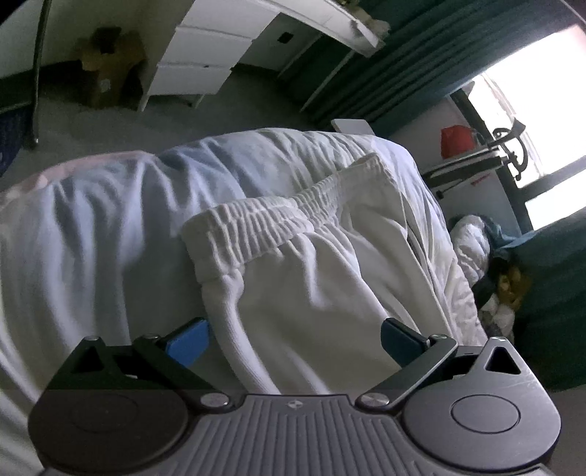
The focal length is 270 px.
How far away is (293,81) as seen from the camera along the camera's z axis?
67.84 inches

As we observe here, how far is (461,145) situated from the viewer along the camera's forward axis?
1201mm

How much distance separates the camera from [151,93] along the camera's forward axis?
0.873 meters

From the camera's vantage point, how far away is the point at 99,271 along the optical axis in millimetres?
144

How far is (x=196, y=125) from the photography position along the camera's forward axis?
3.747ft

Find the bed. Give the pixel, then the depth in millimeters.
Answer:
[92,227], 148 millimeters

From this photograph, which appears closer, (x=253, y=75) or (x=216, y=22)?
(x=216, y=22)

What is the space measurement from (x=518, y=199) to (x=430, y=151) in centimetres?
68.8

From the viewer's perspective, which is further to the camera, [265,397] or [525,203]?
[525,203]

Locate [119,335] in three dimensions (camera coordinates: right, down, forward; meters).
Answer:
(-0.108, 0.050, 0.140)

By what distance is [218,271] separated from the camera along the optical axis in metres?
0.180

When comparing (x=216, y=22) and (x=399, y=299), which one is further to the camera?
(x=216, y=22)

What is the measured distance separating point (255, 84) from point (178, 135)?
80.8cm

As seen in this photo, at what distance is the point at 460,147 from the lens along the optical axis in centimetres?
121.0

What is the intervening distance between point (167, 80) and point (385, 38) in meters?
1.352

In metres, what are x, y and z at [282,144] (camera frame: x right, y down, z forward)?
(-0.015, -0.137, 0.327)

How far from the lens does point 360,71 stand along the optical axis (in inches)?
58.58

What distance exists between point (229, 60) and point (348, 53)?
87.1cm
